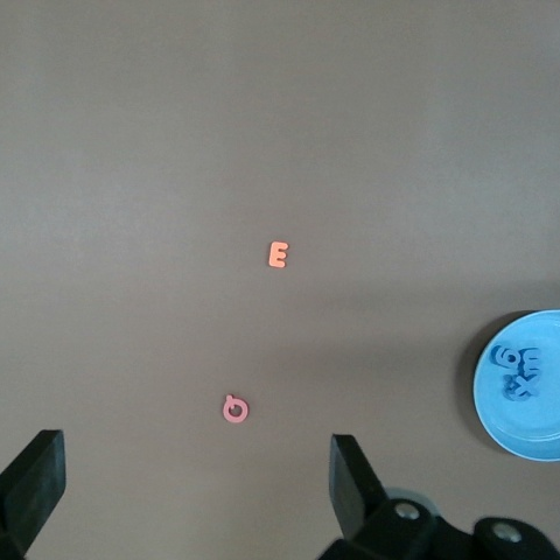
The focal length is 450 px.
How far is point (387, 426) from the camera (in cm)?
60.3
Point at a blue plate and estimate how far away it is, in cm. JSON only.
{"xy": [550, 426], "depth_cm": 59.6}
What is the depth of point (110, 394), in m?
0.607
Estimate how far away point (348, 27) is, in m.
0.567
